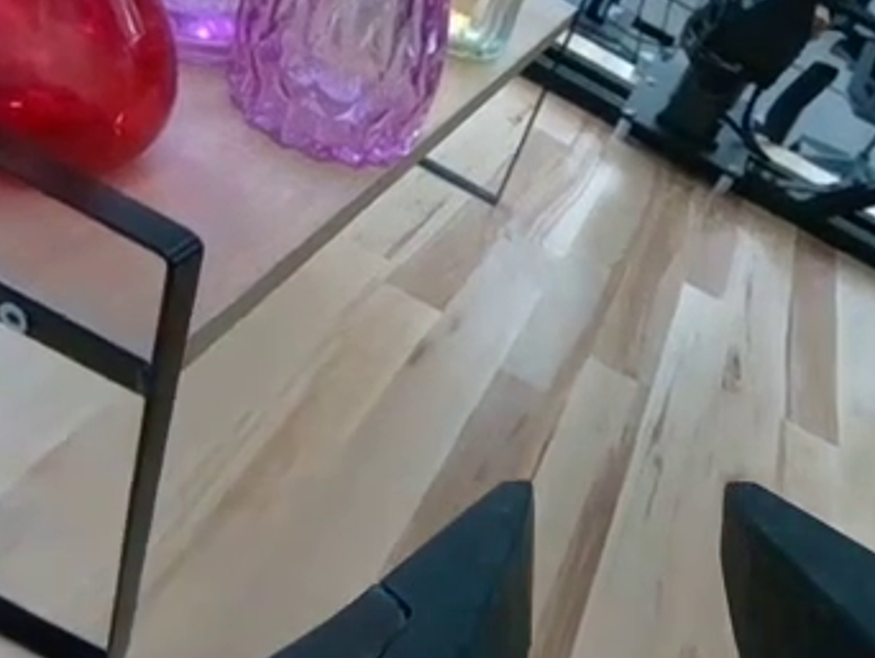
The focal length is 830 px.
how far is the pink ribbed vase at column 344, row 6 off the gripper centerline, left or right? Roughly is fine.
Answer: Estimate: 79 millimetres left.
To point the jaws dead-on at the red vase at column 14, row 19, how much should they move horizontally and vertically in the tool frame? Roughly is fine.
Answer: It's 142 millimetres left and 68 millimetres up.
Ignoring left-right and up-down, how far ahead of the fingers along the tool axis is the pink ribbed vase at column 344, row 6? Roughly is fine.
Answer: 183 millimetres or so.
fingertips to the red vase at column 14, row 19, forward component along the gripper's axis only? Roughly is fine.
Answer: About 116 millimetres.
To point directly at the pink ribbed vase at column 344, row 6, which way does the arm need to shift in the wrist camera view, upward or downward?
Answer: Should be up.
